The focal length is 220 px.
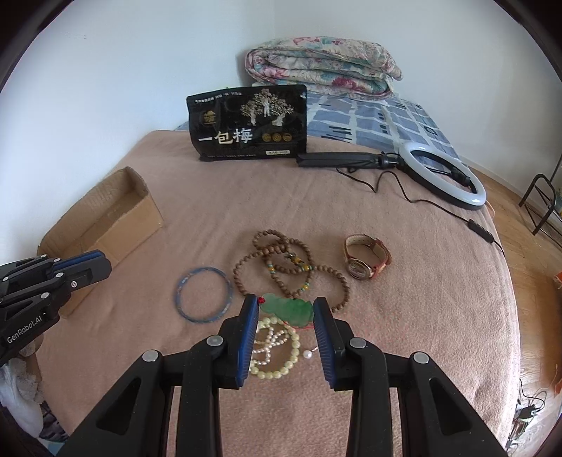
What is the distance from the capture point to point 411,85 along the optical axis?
0.925 metres

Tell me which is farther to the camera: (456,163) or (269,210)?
(456,163)

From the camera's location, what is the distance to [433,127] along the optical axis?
699 millimetres

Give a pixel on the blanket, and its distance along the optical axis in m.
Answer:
(422, 316), 0.205 m

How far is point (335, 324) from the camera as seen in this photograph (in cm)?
9.2

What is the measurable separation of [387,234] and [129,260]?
381 mm

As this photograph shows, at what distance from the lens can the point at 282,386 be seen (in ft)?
0.566

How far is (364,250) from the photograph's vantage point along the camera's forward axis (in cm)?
26.8

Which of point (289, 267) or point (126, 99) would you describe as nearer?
point (289, 267)

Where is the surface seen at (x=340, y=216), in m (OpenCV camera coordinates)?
(0.084, -0.040, 0.307)

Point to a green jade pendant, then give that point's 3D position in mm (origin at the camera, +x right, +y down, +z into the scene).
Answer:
[288,308], at (3, 36, 120)

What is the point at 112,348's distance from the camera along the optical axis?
182 mm

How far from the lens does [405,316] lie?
208mm

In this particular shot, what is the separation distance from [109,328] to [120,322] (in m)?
0.023

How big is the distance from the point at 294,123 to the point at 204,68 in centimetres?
66.4

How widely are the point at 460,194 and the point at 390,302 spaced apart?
29.6cm

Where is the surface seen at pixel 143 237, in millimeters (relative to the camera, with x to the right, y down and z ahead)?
(-211, -10, 279)

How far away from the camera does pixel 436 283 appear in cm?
23.0

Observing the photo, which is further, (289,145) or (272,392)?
(289,145)
